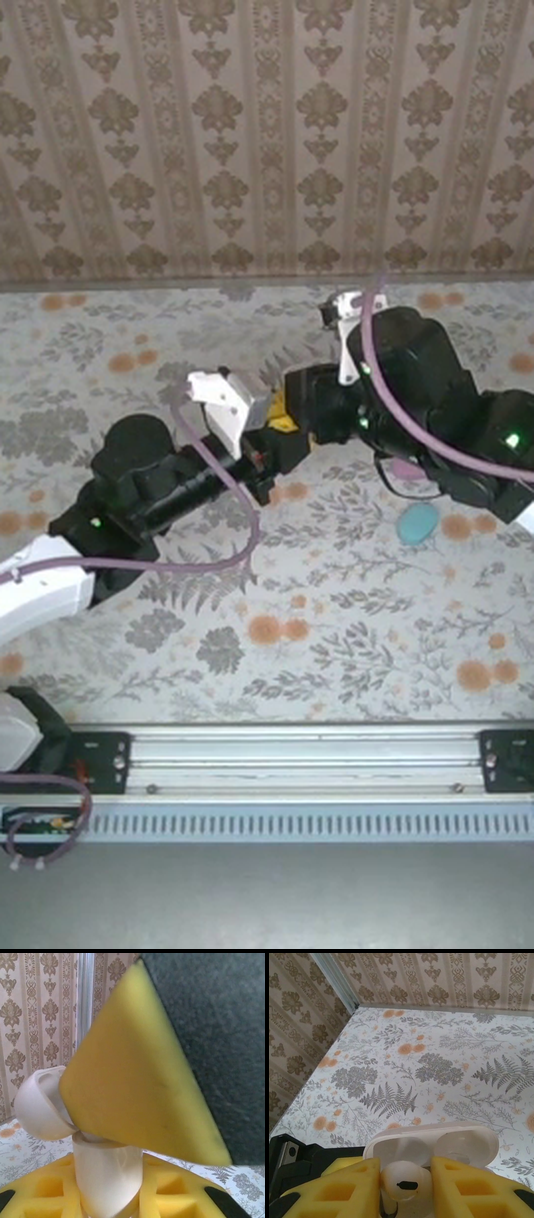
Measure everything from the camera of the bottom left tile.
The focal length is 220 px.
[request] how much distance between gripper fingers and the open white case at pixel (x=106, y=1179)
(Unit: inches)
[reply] approximately 1.4 in
